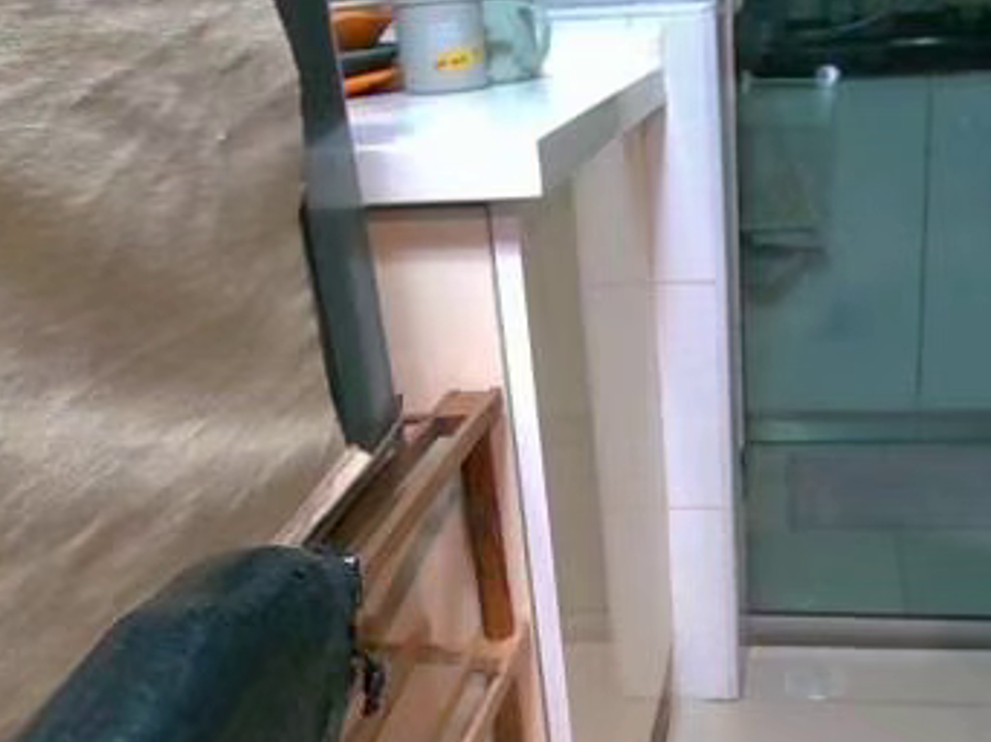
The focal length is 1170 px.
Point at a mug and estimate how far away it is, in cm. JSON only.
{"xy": [441, 30], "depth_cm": 95.7}
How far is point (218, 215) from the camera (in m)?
0.439
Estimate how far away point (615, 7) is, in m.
1.058
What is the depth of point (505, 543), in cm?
80.0
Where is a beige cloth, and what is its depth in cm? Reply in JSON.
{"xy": [36, 386], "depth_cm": 34.7}
